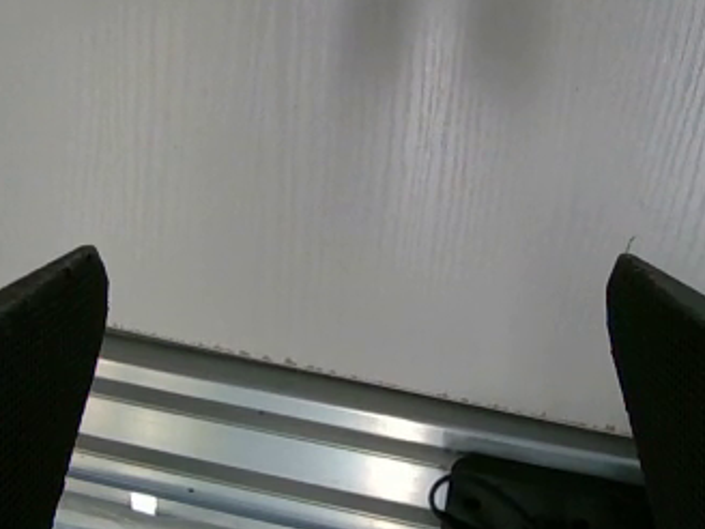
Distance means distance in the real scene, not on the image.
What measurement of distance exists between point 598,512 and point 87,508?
0.216 meters

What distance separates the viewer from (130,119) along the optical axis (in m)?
0.299

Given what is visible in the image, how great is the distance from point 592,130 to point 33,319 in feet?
0.641

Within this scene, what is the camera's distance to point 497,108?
0.269 meters

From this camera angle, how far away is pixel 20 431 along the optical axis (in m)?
0.120

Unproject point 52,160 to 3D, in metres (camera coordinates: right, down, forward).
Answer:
(-0.112, -0.039, 0.314)

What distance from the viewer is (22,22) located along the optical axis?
292 millimetres

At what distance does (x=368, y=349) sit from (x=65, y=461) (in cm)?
18.9

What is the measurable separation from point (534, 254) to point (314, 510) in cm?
14.5

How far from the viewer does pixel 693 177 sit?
0.265 meters

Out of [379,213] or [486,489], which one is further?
[486,489]

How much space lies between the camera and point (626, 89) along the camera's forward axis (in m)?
0.258

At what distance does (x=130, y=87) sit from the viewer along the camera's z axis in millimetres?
294

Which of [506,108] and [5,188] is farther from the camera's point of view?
[5,188]

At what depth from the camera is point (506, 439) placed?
0.321m

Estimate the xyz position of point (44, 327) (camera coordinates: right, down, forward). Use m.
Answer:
(-0.045, 0.009, 0.126)

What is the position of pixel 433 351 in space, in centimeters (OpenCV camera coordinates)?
(2.9, 3.1, 31.2)

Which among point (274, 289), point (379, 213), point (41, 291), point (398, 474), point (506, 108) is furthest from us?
point (398, 474)

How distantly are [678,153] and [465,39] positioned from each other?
3.02 inches

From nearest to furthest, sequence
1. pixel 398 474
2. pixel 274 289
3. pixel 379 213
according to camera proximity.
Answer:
1. pixel 379 213
2. pixel 274 289
3. pixel 398 474

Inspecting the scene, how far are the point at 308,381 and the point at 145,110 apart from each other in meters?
0.119

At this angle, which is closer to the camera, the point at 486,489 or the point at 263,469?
the point at 486,489

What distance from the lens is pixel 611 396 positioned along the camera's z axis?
1.000ft
